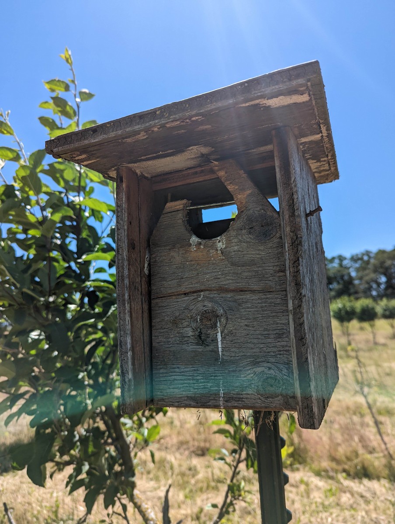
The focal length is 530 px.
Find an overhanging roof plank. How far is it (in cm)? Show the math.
Position in the image: (213, 128)
Edge pixels: (47, 151), (327, 109)
Span in pixels = √((327 − 47)² + (151 − 109)²) = 283 px
Real span ≈ 24.9 cm
Depth = focal length × real span / span in pixels = 530 × 24.9 / 283 = 46.6 cm
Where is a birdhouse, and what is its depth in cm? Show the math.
Position in the image: (227, 266)
Edge pixels: (214, 91), (233, 408)
Span in pixels = √((233 − 214)² + (408 − 91)²) = 318 px
Real span ≈ 29.1 cm
Depth = focal length × real span / span in pixels = 530 × 29.1 / 318 = 48.5 cm
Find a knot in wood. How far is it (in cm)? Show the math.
Position in the image: (208, 320)
Edge pixels: (205, 345), (209, 301)
Span in pixels = √((209 − 205)² + (345 − 301)²) = 44 px
Real span ≈ 4.0 cm
Depth = focal length × real span / span in pixels = 530 × 4.0 / 44 = 48.2 cm
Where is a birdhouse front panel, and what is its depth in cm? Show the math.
Position in the image: (222, 308)
Edge pixels: (222, 166), (222, 407)
Span in pixels = 407 − 166 = 241 px
Real span ≈ 22.0 cm
Depth = focal length × real span / span in pixels = 530 × 22.0 / 241 = 48.4 cm
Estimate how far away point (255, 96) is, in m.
0.417
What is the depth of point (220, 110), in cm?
43.7
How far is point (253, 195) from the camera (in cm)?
49.2
